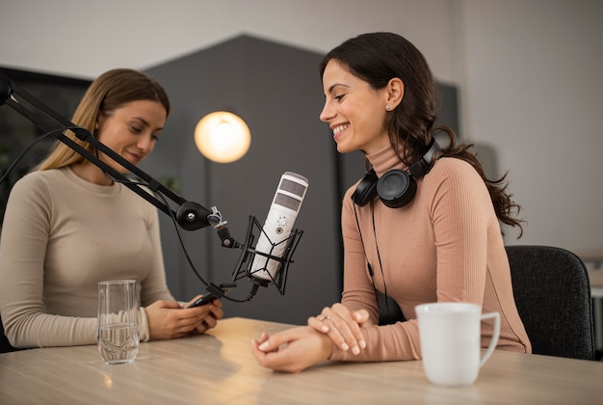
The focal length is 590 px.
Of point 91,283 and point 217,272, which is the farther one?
point 217,272

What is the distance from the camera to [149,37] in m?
4.16

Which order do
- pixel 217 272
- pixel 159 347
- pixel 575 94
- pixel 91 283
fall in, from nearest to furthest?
pixel 159 347
pixel 91 283
pixel 217 272
pixel 575 94

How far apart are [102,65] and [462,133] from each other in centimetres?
342

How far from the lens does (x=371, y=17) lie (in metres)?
5.42

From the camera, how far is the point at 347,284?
155 cm

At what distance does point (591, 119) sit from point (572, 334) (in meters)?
4.11

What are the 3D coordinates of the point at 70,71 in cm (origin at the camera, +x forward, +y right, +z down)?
(375, -146, -82)

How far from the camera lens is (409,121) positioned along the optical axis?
4.86 ft

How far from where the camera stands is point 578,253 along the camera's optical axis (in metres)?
4.51

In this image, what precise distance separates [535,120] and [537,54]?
0.59m

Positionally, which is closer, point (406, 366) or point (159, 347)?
point (406, 366)

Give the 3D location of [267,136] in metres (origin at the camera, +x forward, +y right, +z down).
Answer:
(3.58, -0.21, -0.40)

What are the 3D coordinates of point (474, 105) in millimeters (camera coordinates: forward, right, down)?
(5801, 1690, -946)

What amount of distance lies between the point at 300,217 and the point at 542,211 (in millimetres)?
2634

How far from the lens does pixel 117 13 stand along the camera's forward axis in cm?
402

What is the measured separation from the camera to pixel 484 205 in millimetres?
1285

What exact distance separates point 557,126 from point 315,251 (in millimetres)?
2756

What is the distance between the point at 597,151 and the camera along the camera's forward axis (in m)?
4.97

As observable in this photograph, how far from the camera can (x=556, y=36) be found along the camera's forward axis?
17.2 ft

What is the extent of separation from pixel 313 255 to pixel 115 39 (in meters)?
1.97

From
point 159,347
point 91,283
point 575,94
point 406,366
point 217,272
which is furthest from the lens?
point 575,94

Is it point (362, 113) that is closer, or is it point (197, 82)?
point (362, 113)
